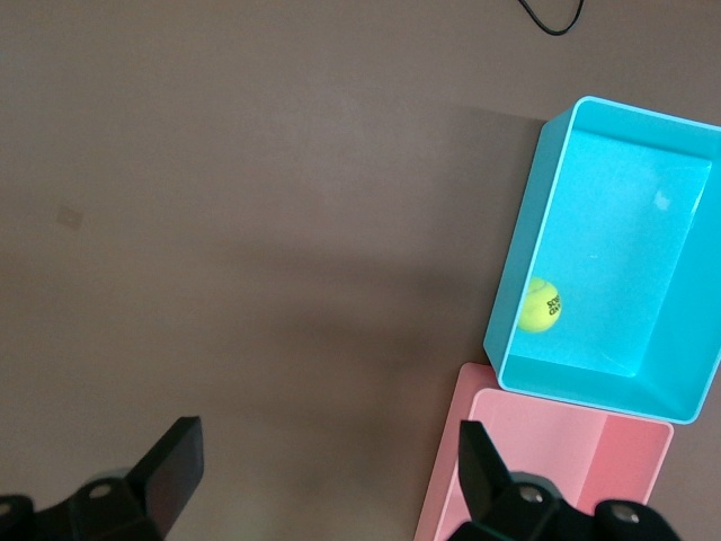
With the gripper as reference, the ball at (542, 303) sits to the right.
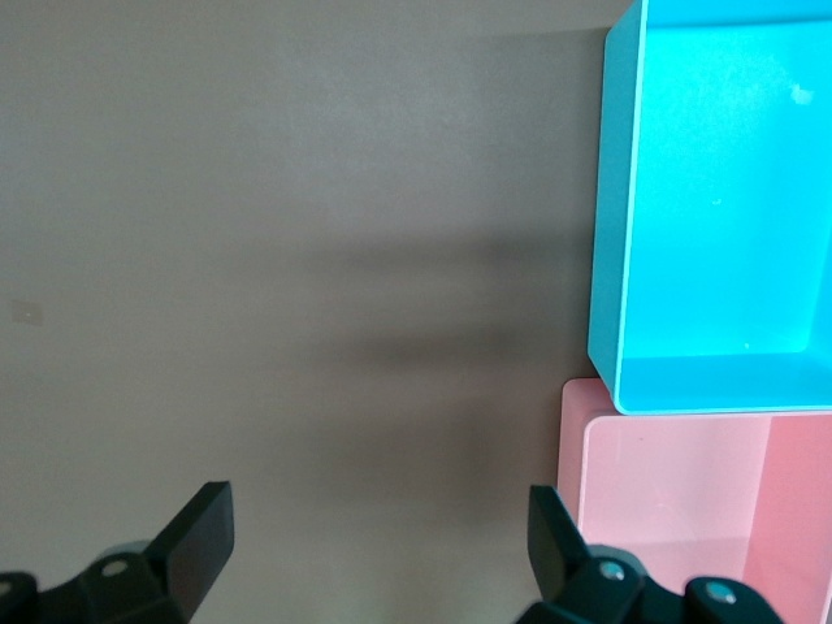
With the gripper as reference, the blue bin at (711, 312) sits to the right.
